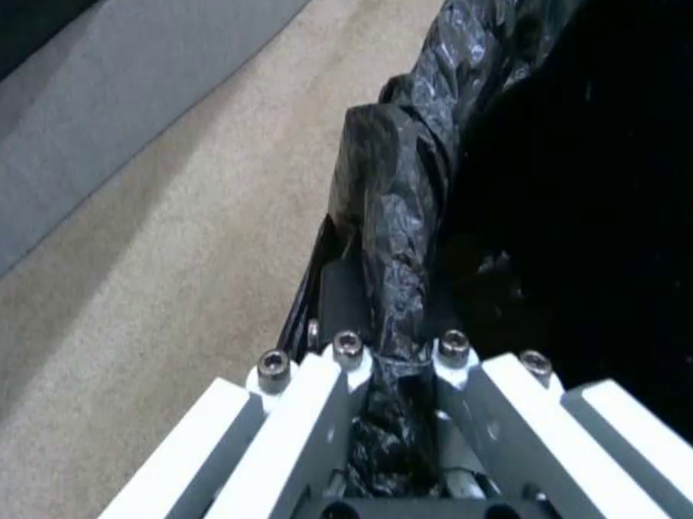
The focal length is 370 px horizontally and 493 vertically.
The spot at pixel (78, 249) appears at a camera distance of four hundred ninety millimetres.
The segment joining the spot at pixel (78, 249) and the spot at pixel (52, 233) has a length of forty-three millimetres.
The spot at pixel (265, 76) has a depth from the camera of six hundred sixty-two millimetres.
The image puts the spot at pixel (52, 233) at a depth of four hundred ninety-five millimetres.
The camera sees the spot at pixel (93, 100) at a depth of four hundred sixty millimetres.
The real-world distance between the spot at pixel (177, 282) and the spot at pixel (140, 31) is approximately two hundred fifty-one millimetres.
